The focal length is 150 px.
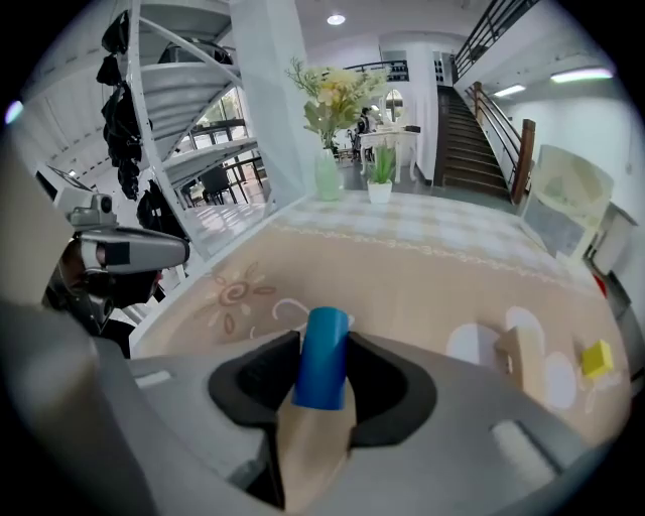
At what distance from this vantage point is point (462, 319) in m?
0.109

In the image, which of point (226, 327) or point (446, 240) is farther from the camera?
point (446, 240)

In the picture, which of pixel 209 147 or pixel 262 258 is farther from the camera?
pixel 209 147

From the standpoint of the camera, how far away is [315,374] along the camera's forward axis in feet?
0.264

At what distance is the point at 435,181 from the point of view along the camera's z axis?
5.935 feet

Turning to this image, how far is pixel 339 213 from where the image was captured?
0.317 meters

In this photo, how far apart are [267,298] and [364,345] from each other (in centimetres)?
12.7

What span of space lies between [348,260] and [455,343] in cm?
14.7

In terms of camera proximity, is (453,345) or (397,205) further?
(397,205)

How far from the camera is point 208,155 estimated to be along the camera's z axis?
496 mm

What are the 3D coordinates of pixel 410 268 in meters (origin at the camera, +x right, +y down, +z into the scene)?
(0.102, 0.012, 0.169)

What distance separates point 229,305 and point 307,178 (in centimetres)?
63.6

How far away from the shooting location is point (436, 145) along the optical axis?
4.908 feet

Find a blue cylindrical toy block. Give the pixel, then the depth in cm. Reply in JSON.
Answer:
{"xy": [323, 368], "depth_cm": 8.2}

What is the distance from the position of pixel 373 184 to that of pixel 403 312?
273 millimetres

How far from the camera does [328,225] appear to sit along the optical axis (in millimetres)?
280

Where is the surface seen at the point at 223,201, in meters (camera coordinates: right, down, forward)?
(-2.141, -1.202, 2.735)

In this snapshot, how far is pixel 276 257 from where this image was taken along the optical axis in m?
0.227
